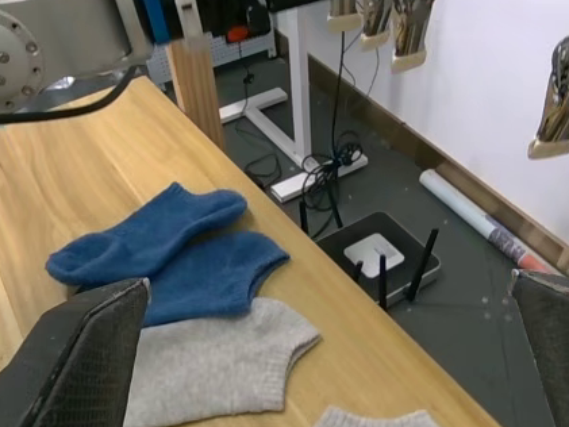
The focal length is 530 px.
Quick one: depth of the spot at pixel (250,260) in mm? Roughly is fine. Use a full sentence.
The spot at pixel (250,260) has a depth from the camera of 450 mm.
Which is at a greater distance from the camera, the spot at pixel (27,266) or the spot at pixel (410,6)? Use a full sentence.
Of the two, the spot at pixel (27,266) and the spot at pixel (410,6), the farther is the spot at pixel (27,266).
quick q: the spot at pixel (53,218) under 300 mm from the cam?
no
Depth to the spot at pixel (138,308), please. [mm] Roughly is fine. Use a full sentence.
The spot at pixel (138,308) has a depth from the camera of 102 mm.
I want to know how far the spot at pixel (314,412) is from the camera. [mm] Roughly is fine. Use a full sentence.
The spot at pixel (314,412) is at a depth of 359 mm.
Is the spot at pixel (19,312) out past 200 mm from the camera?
yes
